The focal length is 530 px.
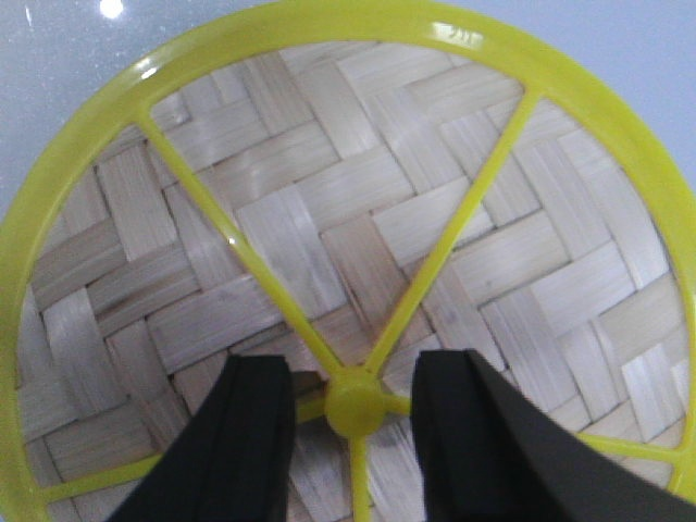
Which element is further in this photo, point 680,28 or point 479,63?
point 680,28

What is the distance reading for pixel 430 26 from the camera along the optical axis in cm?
15.7

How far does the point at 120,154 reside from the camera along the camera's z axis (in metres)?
0.154

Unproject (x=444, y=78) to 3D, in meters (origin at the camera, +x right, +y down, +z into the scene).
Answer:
(0.029, -0.049, 0.155)

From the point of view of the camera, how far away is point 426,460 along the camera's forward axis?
100 mm

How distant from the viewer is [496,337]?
14.2 cm

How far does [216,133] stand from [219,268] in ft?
0.127

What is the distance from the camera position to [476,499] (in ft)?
0.249

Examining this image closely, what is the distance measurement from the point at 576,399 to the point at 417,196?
0.231 ft

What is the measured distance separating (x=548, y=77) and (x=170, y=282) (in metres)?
0.122

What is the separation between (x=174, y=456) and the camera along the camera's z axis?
80mm

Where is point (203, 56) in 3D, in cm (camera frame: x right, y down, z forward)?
(-4.1, -5.6, 15.6)

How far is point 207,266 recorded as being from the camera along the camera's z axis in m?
0.143

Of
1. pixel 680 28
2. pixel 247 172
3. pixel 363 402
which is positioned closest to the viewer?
pixel 363 402

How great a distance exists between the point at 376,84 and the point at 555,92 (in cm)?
5.2

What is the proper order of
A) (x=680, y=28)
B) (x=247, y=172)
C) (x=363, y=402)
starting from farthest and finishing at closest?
(x=680, y=28) > (x=247, y=172) > (x=363, y=402)

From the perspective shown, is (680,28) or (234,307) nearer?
(234,307)

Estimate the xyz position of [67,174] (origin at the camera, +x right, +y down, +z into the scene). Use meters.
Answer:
(-0.079, -0.021, 0.155)

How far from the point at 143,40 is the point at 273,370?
0.129 meters

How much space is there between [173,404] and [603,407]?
11.6 cm

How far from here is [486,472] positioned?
0.265ft

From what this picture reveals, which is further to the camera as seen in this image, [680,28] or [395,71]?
[680,28]

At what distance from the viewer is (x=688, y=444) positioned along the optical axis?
0.154 meters
